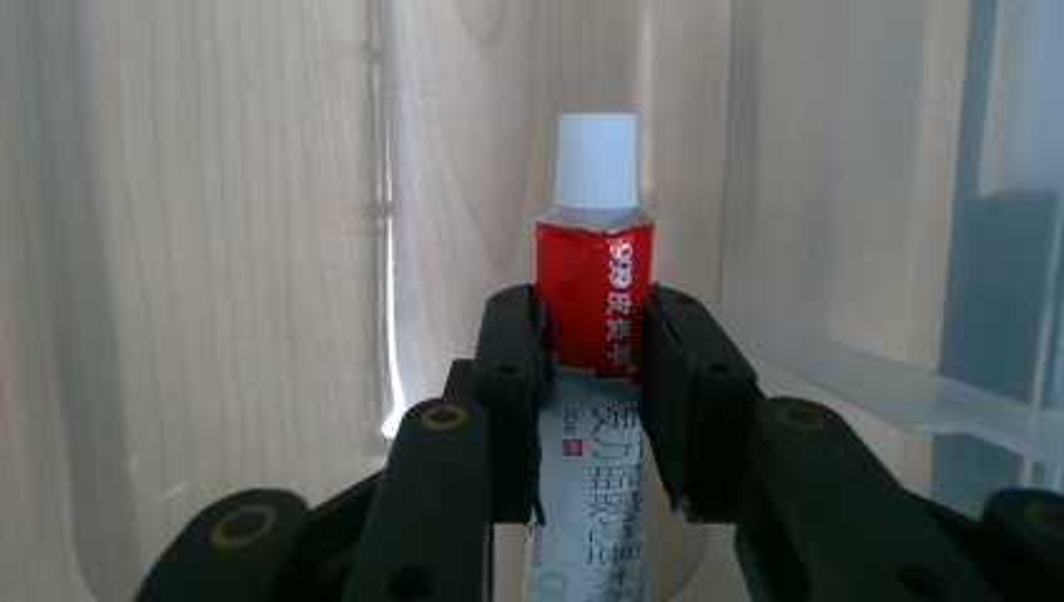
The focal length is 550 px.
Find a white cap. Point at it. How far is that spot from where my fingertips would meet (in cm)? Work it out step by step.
Where the fingertips would meet: pixel (578, 337), depth ≈ 11.4 cm
White cap: pixel (595, 159), depth ≈ 9.1 cm
Forward = object depth − fingertip depth = 9.1 − 11.4 = -2.3 cm
Right of the fingertips ≈ 0.1 cm
Down from the fingertips ≈ -3.1 cm
Straight-line distance = √(forward² + right² + down²) = √((-2.3)² + 0.1² + (-3.1)²) = 3.9 cm
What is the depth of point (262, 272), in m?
0.142
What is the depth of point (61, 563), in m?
0.148
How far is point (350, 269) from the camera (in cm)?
14.4
